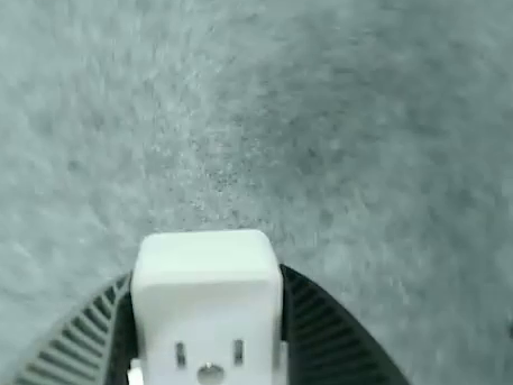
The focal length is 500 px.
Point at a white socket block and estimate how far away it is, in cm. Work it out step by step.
Location: (205, 286)
Edges: (139, 347), (278, 341)
Apparent size = √((278 − 139)² + (347 − 341)²) = 139 px
Actual size ≈ 3.1 cm
Depth = focal length × actual size / apparent size = 500 × 3.1 / 139 = 11.2 cm
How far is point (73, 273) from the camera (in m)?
0.233
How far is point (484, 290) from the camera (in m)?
0.216
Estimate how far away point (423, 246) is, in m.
0.216
